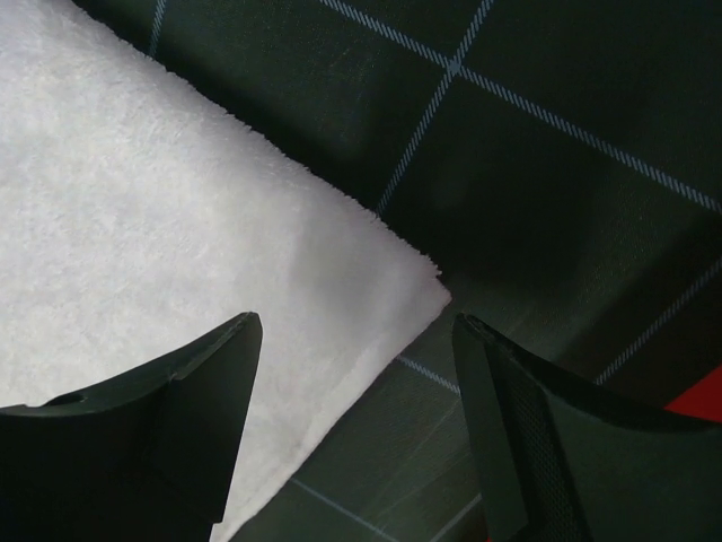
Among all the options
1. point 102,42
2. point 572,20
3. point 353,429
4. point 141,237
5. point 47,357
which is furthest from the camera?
point 47,357

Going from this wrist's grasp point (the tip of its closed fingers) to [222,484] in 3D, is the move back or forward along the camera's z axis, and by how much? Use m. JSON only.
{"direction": "back", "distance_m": 0.036}

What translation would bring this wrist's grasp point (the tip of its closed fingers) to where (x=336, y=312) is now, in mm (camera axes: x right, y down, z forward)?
(-7, -2, 24)

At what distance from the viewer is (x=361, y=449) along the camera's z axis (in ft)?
0.719

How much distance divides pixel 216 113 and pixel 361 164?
5.6 cm

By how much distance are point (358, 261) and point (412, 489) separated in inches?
5.15

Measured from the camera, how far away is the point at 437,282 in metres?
0.154

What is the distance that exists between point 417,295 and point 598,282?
64 mm

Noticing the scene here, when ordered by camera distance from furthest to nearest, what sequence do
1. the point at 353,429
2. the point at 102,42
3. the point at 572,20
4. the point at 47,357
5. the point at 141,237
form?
the point at 47,357
the point at 353,429
the point at 141,237
the point at 102,42
the point at 572,20

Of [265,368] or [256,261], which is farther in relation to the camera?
[265,368]

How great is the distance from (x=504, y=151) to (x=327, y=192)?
6.2 centimetres

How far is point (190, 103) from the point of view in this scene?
0.529ft

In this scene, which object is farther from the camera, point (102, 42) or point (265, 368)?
point (265, 368)

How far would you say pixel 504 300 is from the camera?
0.547 ft

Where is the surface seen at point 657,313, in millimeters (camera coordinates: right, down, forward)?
(103, 15, 153)

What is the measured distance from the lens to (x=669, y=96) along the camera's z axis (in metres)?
0.127

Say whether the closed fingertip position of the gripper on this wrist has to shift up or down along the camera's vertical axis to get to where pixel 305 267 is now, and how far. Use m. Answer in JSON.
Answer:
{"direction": "up", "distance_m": 0.019}

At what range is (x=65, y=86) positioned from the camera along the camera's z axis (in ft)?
0.548

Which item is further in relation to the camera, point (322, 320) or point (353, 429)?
point (353, 429)

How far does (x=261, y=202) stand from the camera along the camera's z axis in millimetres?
164

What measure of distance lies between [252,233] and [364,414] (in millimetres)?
101

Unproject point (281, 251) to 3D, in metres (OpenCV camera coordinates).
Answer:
(-0.031, -0.007, 0.171)

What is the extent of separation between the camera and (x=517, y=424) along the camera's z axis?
0.301 ft

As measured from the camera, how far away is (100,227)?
19.1 centimetres

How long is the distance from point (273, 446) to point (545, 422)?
172 mm

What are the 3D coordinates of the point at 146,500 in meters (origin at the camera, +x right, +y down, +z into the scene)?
(-0.037, 0.040, 0.075)

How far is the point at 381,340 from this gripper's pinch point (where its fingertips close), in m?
0.025
